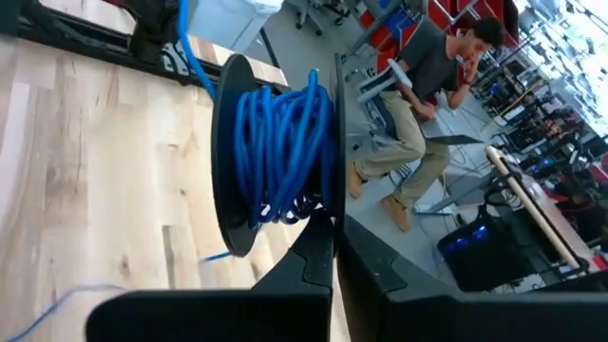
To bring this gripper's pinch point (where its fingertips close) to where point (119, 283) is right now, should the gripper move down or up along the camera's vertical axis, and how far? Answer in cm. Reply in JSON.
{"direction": "down", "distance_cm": 11.6}

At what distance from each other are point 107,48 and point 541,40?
5.09 metres

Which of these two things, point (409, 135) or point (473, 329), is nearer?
point (473, 329)

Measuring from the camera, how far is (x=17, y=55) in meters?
0.45

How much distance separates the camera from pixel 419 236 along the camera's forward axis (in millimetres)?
2441

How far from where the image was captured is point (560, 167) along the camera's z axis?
110.76 inches

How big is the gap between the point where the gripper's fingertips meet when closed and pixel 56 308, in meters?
0.37

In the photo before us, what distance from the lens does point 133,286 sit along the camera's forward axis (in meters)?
0.38

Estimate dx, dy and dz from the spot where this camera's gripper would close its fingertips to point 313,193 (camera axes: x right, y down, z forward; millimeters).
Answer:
(-7, -11, 2)

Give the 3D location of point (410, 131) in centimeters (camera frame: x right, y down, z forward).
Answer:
(66.5, -26.0, 193.9)

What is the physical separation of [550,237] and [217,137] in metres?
2.36

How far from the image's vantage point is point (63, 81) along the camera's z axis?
47.6 cm

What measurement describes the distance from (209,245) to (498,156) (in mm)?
2262

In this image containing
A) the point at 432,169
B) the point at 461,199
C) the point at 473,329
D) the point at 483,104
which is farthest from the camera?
the point at 483,104

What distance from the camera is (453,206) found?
9.957ft

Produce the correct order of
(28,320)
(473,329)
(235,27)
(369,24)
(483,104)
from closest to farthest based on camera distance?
1. (473,329)
2. (28,320)
3. (235,27)
4. (369,24)
5. (483,104)

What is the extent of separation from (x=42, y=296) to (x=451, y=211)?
320.3 cm

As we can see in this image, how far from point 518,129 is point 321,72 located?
3139mm

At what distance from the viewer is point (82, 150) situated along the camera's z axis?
43.3 centimetres

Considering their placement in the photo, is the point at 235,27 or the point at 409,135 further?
the point at 409,135

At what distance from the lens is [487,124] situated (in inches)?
171.92

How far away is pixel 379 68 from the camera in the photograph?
10.303 feet

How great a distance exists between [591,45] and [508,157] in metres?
2.85

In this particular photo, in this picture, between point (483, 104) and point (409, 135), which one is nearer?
point (409, 135)

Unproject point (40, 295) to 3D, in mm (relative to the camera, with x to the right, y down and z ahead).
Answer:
(-280, 130, 322)

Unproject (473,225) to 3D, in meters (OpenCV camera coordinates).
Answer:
(1.327, 0.417, 2.413)

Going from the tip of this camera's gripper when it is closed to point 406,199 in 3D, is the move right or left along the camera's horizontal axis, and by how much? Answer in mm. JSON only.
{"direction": "right", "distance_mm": 727}
